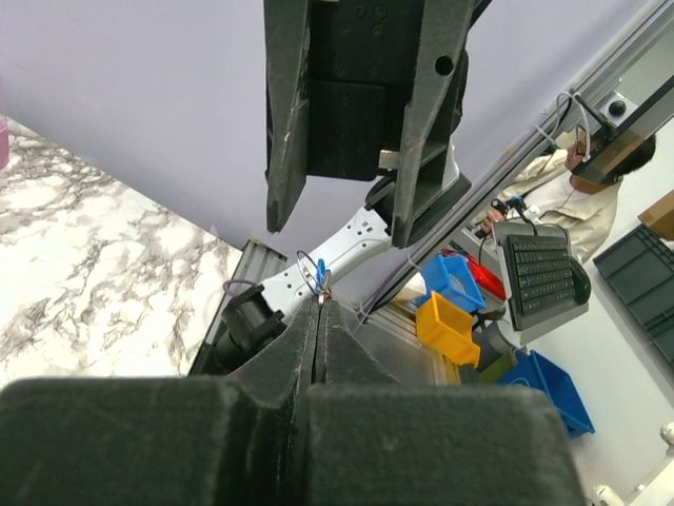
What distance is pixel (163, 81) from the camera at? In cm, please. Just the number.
70.0
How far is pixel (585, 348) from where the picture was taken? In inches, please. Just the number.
94.7
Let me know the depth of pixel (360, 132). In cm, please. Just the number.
21.5
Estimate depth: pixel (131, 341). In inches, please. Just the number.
22.4
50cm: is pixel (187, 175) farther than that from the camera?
Yes.
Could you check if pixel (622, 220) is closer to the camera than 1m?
No.
